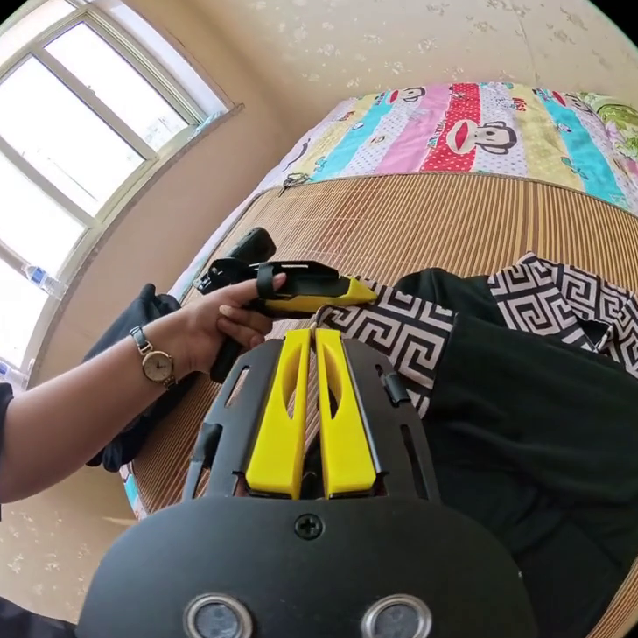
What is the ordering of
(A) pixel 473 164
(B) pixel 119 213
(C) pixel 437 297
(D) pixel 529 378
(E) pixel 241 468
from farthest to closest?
(B) pixel 119 213
(A) pixel 473 164
(C) pixel 437 297
(D) pixel 529 378
(E) pixel 241 468

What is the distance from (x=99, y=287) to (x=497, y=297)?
122.1 cm

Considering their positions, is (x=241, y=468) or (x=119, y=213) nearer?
(x=241, y=468)

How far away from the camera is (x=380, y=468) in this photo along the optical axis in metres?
0.059

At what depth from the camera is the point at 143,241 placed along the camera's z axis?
857 millimetres

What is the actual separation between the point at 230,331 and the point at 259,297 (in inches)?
1.73

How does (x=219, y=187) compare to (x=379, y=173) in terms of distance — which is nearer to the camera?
(x=379, y=173)

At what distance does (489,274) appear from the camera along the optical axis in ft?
0.833

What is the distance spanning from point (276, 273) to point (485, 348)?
0.675 feet

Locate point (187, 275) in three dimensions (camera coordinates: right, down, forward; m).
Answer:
(-0.375, -0.130, 0.643)

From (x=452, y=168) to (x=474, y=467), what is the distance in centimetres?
47.8

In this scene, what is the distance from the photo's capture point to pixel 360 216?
41.9cm

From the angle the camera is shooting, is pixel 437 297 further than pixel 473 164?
No

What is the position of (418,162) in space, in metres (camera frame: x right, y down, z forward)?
(0.208, -0.327, 0.434)

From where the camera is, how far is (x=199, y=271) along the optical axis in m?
0.623

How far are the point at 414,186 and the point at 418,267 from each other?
0.197 metres

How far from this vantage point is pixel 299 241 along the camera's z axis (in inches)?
18.20

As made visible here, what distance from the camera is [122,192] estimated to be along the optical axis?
82.1 centimetres

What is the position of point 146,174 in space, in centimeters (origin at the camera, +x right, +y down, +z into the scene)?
(-77.2, -67.5, 85.0)

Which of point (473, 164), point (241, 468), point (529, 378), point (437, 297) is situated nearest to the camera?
point (241, 468)

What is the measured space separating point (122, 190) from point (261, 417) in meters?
1.307

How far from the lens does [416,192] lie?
38.5 centimetres

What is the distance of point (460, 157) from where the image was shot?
0.395 metres
